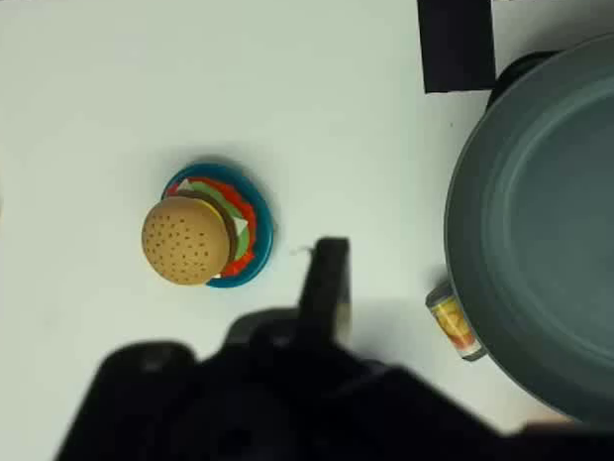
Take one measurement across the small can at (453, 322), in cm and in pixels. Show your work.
Real size ~ 5.7 cm
Opposite edges: (435, 288), (473, 360)
Apparent size = sqrt((473 - 435)**2 + (360 - 288)**2) = 81 px
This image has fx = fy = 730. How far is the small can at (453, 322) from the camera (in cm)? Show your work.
Distance from the camera = focal length * real size / apparent size = 730 * 5.7 / 81 = 51.4 cm
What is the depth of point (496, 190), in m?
0.462
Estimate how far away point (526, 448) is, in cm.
8.4
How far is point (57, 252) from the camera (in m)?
0.623
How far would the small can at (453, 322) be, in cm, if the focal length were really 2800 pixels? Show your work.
Distance from the camera = focal length * real size / apparent size = 2800 * 5.7 / 81 = 197.0 cm
